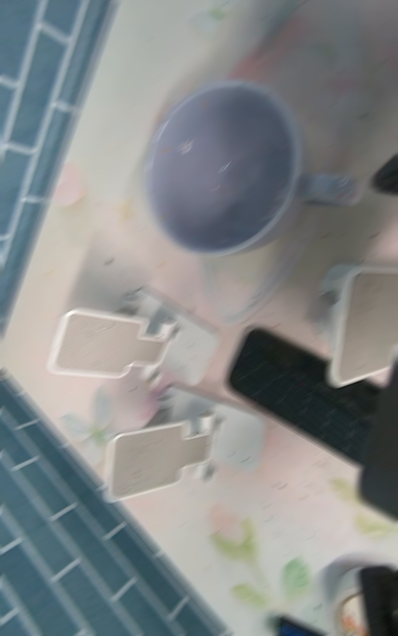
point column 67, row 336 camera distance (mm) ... 302
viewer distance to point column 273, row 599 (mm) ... 368
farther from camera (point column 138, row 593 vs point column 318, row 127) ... point column 138, row 593
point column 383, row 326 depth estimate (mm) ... 198
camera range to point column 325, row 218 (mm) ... 299
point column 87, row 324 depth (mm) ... 305
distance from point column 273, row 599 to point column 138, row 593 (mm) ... 165
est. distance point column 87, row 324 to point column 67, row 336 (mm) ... 19
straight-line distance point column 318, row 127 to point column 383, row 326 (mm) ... 187
